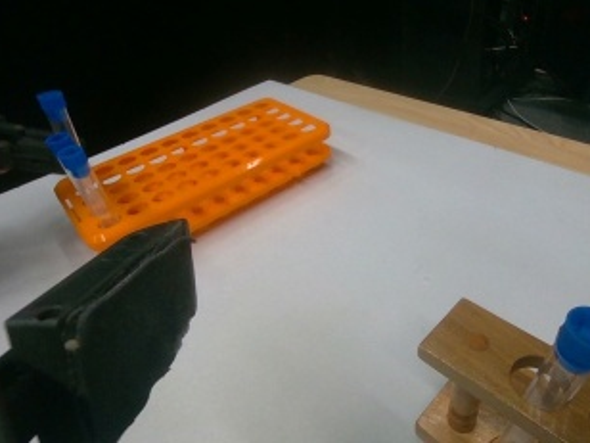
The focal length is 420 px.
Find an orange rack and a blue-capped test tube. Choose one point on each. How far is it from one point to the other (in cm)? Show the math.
Orange rack: pixel (198, 173), depth ≈ 37.7 cm
Blue-capped test tube: pixel (68, 150), depth ≈ 29.1 cm
Gap in the image plane ≈ 6.0 cm
Depth gap = 37.7 − 29.1 = 8.6 cm
Total distance = √(gap in the image plane² + depth gap²) = √(6.0² + 8.6²) = 10.5 cm
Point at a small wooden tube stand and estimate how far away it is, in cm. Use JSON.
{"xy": [485, 353], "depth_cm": 16.9}
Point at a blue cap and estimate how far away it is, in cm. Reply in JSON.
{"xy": [587, 344], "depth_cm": 12.7}
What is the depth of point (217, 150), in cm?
40.9
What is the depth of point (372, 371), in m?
0.262
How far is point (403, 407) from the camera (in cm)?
24.1
